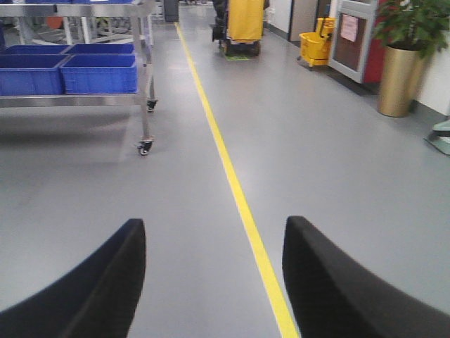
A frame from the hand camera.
What's your best estimate of how long the gold cylindrical planter at (403, 65) is? Report lengths in metres. Just the number. -> 0.5
What's the 3D distance the wheeled steel rack at (138, 12) to the potted plant at (411, 27)? Report lengths in metres. Just the number. -> 2.0
Need the closer of the wheeled steel rack at (138, 12) and the potted plant at (411, 27) to the camera. -> wheeled steel rack
